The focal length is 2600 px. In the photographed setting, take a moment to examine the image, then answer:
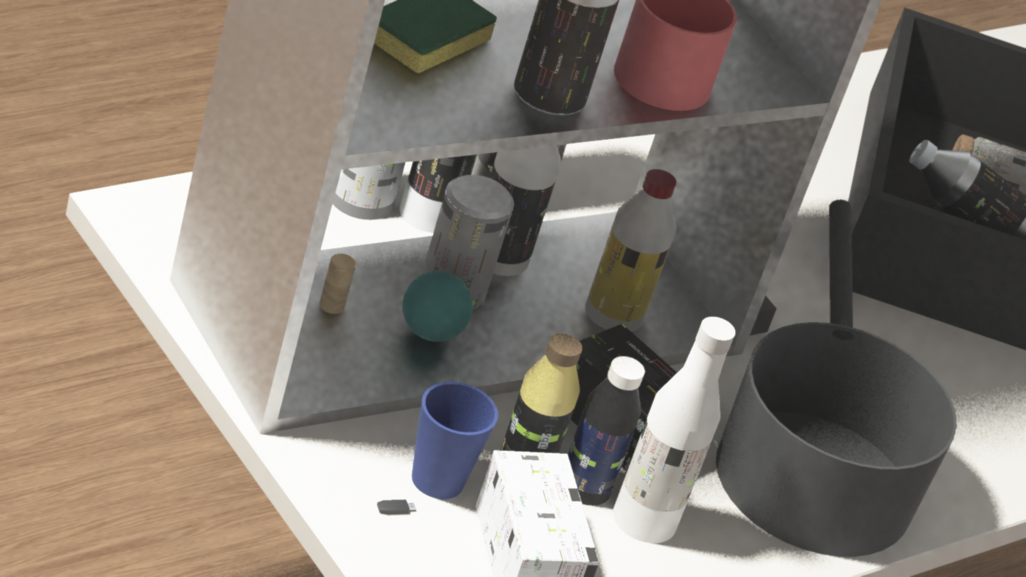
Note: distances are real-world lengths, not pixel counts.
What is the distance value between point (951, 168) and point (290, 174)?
86.5 cm

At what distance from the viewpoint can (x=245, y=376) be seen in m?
2.33

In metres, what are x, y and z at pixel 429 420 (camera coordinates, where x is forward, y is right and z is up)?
(2.255, -0.072, -0.115)

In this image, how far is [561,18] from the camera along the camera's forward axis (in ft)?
7.21

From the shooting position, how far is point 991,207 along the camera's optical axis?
9.074ft

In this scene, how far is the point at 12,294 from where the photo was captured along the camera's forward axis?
338.4cm

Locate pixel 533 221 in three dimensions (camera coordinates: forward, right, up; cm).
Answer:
(252.7, 2.0, 6.5)

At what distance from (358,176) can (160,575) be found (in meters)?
0.72

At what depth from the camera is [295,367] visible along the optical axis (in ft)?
7.80

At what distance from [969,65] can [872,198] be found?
0.40m

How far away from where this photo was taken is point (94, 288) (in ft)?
11.26

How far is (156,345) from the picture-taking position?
3376 mm

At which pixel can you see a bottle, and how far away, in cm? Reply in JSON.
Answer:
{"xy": [634, 255], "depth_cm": 247.8}

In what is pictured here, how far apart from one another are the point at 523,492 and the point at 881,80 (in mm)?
906

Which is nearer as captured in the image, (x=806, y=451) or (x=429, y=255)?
(x=806, y=451)

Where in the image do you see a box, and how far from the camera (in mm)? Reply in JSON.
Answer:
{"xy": [534, 518], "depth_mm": 2216}

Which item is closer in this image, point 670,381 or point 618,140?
point 670,381

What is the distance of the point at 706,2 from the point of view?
7.665 ft

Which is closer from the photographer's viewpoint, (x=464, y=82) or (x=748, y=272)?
(x=464, y=82)
